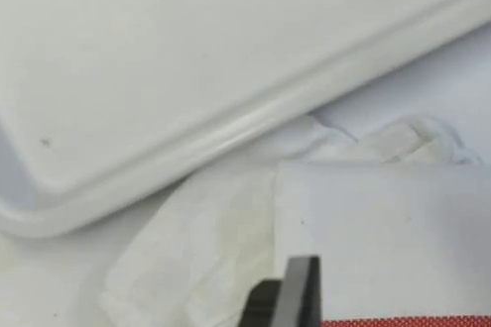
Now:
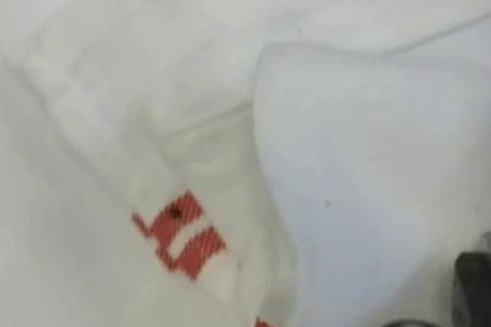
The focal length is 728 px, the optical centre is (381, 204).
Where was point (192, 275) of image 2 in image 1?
out of view
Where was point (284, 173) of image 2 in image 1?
out of view
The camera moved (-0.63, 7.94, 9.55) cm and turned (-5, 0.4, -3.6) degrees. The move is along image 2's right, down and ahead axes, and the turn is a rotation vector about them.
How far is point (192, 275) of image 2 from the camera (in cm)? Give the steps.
Same point in image 1: out of view, so can't triangulate
Depth by eye ~ 25.5 cm
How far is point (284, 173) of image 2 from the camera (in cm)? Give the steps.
Same point in image 1: out of view, so can't triangulate
Depth by eye ~ 17.2 cm
